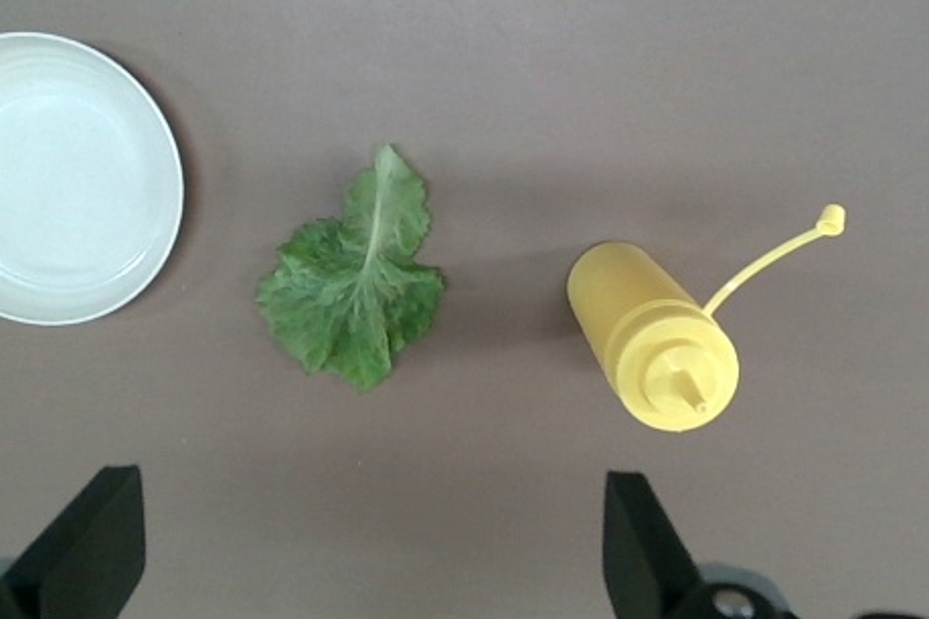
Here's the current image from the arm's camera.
Q1. If this image were rotated a full 360 degrees, on which side of the leaf would the yellow squeeze bottle seen at (668, 363) be, right or left?
A1. Right

Q2. Would a gripper starting at the left edge of the image have less or more risk of hitting the yellow squeeze bottle seen at (668, 363) than one at the right edge?
A2. Less

Q3. Shifting the gripper to the camera's left: is that moving closer to the leaf?
A3. Yes

